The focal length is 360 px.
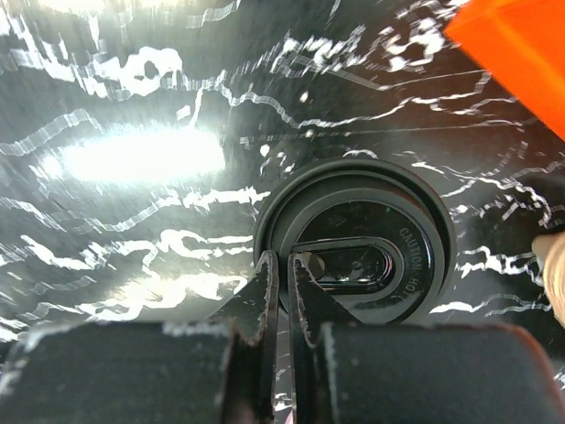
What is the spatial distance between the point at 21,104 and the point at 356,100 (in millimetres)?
240

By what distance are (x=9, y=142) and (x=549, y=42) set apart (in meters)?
0.361

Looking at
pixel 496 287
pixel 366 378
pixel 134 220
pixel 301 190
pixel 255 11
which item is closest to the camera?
pixel 366 378

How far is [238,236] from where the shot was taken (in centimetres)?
28.9

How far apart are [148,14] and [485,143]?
0.272 meters

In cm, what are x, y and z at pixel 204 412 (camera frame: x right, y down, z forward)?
(-0.9, 2.2, 3.9)

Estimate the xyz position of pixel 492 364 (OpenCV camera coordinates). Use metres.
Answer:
(0.019, 0.014, 0.031)

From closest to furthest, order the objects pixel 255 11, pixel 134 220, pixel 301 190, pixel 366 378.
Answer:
1. pixel 366 378
2. pixel 301 190
3. pixel 255 11
4. pixel 134 220

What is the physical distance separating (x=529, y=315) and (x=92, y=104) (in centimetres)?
41.9

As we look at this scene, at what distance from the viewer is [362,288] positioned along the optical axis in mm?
157

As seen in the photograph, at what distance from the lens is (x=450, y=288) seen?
0.320 metres

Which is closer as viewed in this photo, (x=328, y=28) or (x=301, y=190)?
(x=301, y=190)

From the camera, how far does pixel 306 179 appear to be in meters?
0.154

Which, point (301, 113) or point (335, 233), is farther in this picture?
point (301, 113)

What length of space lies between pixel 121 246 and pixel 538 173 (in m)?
0.351

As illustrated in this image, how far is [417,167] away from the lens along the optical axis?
288 millimetres

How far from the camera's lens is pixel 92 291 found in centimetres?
29.0

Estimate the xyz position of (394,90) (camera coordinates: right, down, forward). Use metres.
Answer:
(0.085, -0.093, 0.271)

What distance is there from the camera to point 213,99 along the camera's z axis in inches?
10.28

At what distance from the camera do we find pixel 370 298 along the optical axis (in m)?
0.157

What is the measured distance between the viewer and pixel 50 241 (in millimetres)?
277

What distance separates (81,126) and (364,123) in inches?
8.23
